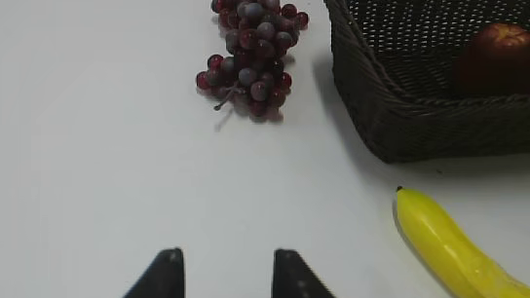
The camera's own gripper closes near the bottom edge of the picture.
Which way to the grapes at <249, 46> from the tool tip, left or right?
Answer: right
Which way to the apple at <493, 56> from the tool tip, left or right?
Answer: right
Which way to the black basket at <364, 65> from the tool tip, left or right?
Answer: right
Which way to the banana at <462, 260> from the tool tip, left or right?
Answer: right
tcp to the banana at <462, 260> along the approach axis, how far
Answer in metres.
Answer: 0.203 m
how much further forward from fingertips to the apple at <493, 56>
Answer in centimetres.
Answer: 35.4 cm
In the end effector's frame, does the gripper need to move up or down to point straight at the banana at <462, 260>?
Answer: down
